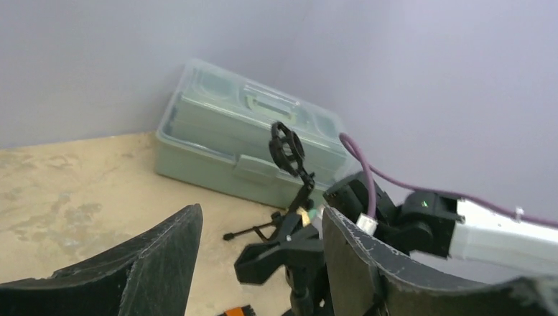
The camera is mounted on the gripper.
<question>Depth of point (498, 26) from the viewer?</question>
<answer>585 mm</answer>
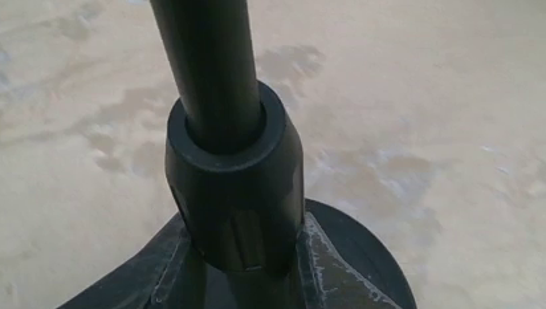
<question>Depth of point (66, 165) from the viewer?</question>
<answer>264 mm</answer>
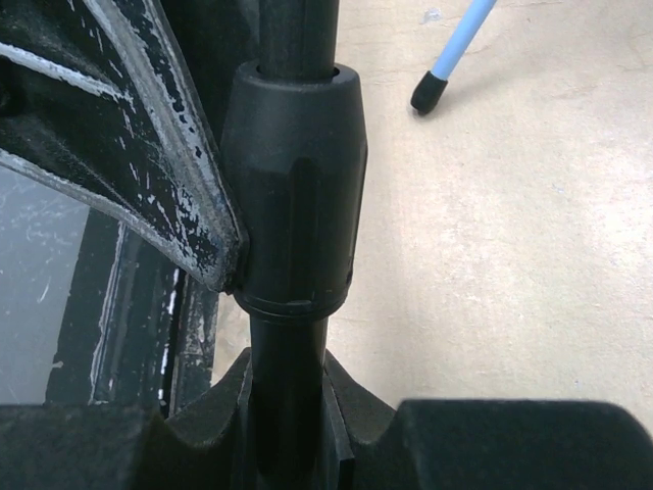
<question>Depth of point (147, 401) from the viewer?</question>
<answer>313 mm</answer>
